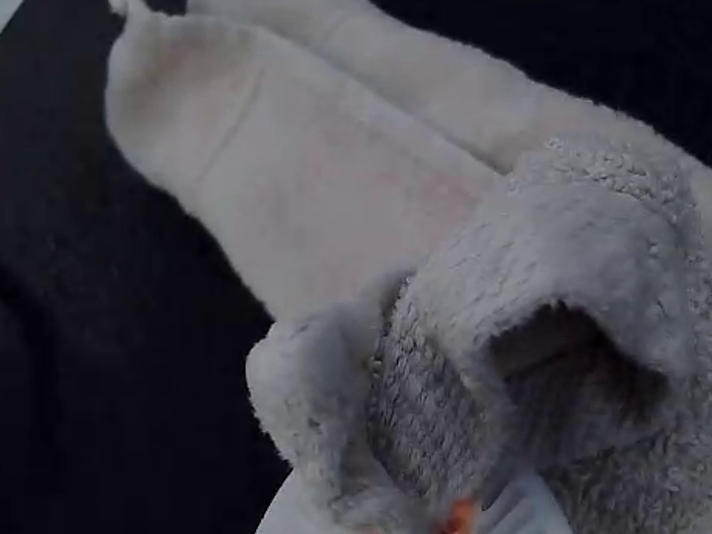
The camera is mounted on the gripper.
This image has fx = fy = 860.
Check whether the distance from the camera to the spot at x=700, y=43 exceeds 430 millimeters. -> no
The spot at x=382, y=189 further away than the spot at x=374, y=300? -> yes
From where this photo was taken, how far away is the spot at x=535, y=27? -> 243 millimeters
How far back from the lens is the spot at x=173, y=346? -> 286 millimeters
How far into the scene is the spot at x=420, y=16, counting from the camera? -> 271 millimeters
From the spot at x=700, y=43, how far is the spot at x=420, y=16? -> 97 millimeters
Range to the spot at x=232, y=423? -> 260 millimeters
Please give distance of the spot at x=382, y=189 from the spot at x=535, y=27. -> 75 millimeters
